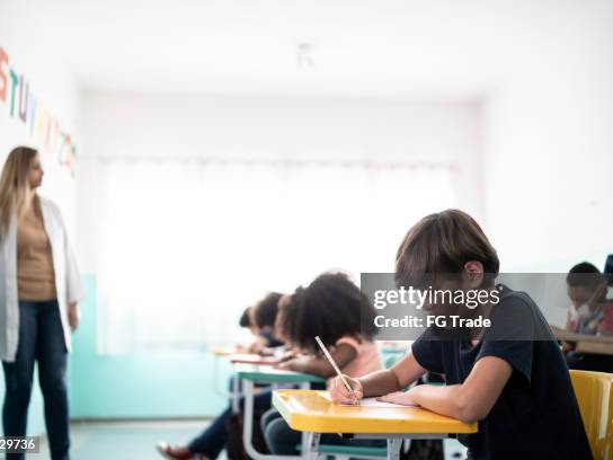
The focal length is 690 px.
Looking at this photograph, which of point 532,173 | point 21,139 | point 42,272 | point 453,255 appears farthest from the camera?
point 532,173

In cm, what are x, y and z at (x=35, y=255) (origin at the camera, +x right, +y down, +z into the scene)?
(-117, 11, 299)

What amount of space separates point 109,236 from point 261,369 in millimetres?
3319

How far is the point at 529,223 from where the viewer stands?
16.5ft

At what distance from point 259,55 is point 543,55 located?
194 cm

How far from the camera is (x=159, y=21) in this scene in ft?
14.1

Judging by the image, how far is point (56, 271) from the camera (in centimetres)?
300

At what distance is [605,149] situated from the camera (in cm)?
396

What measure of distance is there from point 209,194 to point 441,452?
11.3 feet

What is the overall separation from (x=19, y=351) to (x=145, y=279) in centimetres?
254

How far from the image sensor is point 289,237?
5542mm

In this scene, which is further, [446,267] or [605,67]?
[605,67]

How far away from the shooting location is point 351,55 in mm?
4883

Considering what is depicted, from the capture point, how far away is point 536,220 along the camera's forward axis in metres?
4.91

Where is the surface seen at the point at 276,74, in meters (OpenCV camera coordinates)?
(-0.23, -1.17, 5.25)

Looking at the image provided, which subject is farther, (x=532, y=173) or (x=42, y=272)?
(x=532, y=173)

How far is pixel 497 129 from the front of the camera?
556cm

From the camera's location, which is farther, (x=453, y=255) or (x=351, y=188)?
(x=351, y=188)

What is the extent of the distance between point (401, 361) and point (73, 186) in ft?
13.9

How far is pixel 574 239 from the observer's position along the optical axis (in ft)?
14.4

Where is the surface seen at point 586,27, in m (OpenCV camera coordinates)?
(1.67, -1.20, 4.15)

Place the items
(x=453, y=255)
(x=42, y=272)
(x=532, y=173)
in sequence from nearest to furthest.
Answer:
(x=453, y=255), (x=42, y=272), (x=532, y=173)

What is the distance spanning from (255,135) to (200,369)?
193 cm
